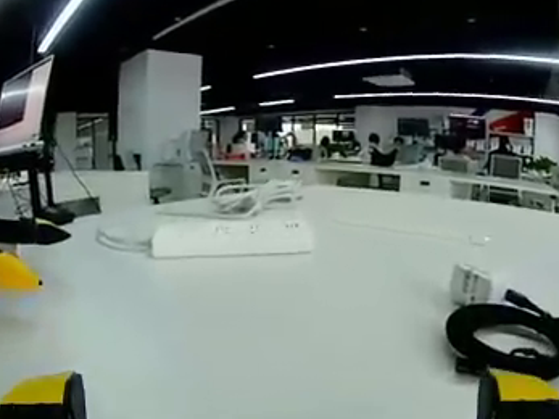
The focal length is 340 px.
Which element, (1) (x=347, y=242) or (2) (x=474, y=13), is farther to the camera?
(2) (x=474, y=13)

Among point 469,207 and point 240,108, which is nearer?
point 469,207

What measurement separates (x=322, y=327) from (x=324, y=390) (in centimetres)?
7.1

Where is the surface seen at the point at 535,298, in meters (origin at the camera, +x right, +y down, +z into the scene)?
(0.253, 0.083, 0.257)

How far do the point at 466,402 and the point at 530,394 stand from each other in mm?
97

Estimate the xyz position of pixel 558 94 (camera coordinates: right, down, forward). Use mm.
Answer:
(3943, -1734, 3432)

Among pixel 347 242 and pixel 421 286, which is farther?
pixel 347 242

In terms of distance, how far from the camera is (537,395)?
0.065 m

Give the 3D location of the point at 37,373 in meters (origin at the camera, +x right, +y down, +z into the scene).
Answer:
(-0.157, 0.102, 0.160)

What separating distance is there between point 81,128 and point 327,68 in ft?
14.047

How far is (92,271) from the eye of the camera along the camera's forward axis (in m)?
0.350

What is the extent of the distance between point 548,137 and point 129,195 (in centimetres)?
564.1

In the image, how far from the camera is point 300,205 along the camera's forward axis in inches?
32.04

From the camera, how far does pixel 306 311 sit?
0.875 feet

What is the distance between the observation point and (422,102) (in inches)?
203.12

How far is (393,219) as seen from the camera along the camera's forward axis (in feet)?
2.105

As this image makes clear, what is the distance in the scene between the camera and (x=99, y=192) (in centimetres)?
202.5

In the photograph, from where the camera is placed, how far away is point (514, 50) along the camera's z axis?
3273 mm

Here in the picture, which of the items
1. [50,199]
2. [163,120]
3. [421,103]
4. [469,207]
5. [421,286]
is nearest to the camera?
[421,286]

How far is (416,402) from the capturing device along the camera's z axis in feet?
0.496

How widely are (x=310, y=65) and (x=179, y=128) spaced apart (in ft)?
7.409

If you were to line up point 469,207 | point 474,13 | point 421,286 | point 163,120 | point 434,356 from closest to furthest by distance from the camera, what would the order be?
point 434,356 → point 421,286 → point 469,207 → point 474,13 → point 163,120

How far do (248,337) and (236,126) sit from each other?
5705 mm
